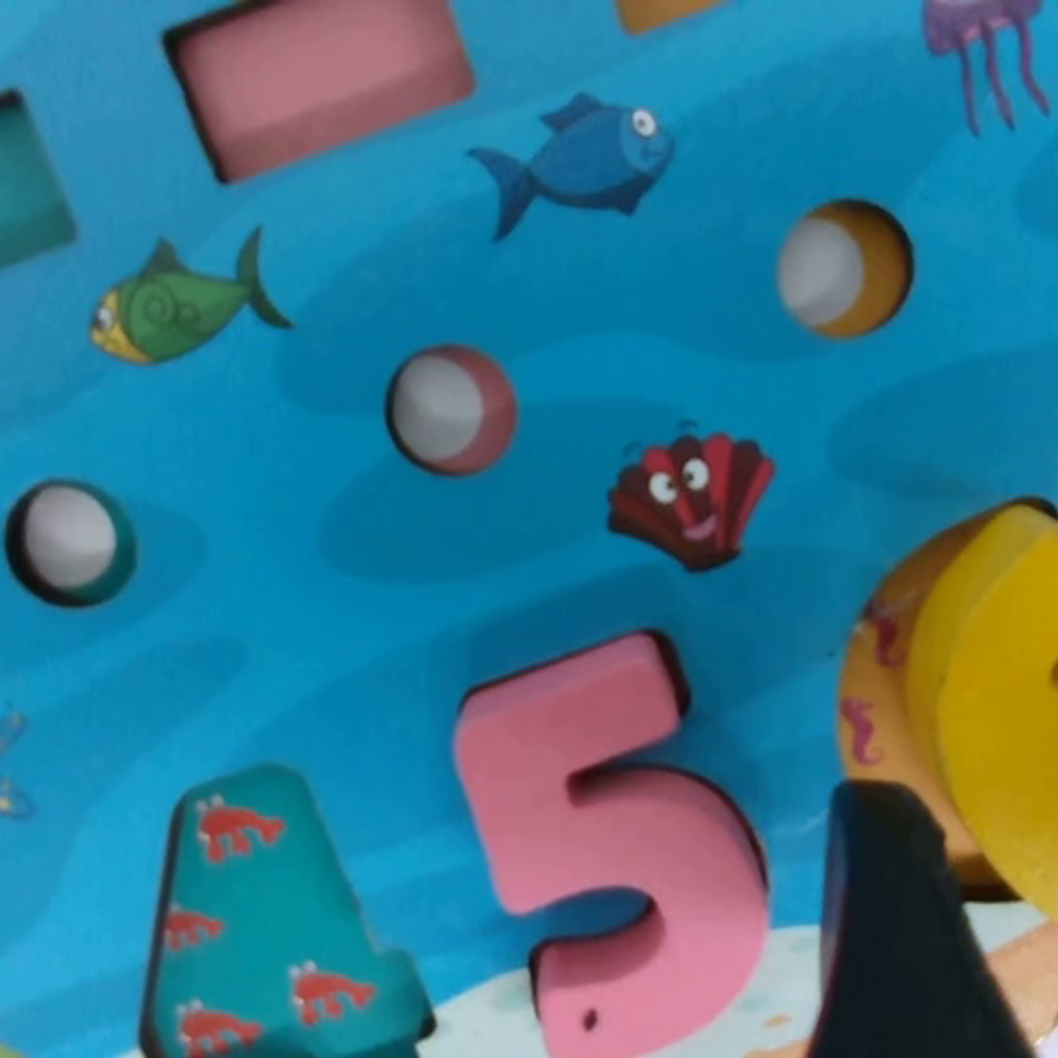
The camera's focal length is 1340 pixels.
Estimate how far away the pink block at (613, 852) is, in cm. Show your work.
Physical size: about 2.4 cm
Edge pixels: (496, 891), (735, 812)
Apparent size = sqrt((735 - 496)^2 + (891 - 812)^2) = 252 px
Depth = focal length * physical size / apparent size = 1340 * 2.4 / 252 = 12.8 cm
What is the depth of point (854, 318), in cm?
12.5
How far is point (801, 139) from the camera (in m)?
0.120
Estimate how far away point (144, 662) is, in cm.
12.8
